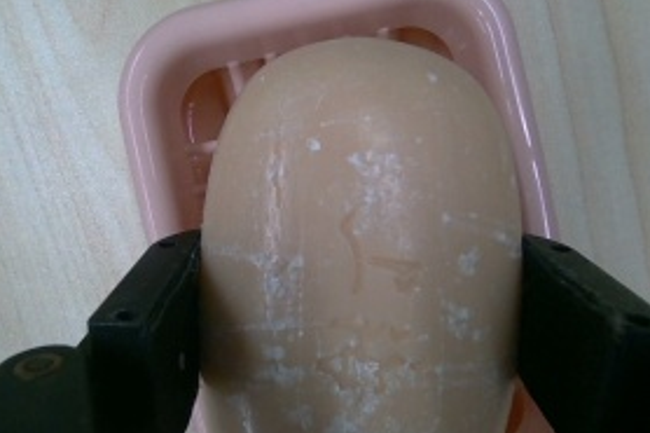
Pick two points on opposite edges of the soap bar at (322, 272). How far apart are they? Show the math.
Physical size ≈ 5.1 cm
Opposite edges: (202, 272), (517, 272)
Size in the image = 517 - 202 = 315 px
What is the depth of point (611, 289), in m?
0.07
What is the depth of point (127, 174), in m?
0.14
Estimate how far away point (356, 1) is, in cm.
10.4
